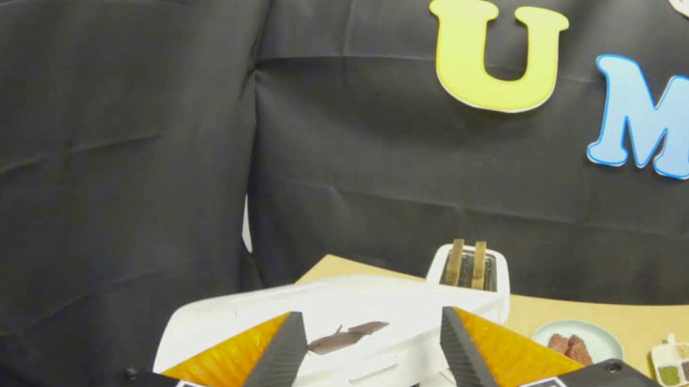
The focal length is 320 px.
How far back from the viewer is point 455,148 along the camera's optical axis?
726mm

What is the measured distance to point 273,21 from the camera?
871 millimetres

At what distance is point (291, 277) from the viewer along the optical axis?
42.34 inches

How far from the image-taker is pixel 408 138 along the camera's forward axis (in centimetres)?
77.1

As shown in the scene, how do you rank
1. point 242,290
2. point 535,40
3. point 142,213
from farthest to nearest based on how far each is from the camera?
point 242,290
point 142,213
point 535,40

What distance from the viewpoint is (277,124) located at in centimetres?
93.3

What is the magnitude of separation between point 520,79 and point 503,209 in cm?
38.0

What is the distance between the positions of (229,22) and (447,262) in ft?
3.104

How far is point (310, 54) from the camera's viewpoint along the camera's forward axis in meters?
0.843

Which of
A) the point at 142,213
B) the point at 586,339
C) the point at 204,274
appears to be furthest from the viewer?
the point at 204,274

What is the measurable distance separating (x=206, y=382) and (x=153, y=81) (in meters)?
0.817

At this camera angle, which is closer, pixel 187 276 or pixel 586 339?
pixel 586 339

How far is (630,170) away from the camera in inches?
21.01

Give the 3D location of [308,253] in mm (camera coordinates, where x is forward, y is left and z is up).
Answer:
(1002, 120, -226)

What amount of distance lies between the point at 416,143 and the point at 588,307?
27.30 inches

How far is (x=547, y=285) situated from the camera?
71.1cm

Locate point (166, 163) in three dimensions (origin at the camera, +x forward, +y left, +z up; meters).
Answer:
(0.744, 0.490, 0.087)

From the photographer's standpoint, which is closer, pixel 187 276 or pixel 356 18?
pixel 356 18

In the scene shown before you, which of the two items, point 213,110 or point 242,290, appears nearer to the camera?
point 213,110

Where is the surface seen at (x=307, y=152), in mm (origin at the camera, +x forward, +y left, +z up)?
(901, 110, 139)

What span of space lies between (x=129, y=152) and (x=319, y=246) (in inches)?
25.54

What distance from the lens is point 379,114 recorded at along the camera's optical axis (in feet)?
2.588

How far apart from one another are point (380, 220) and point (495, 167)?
356 mm
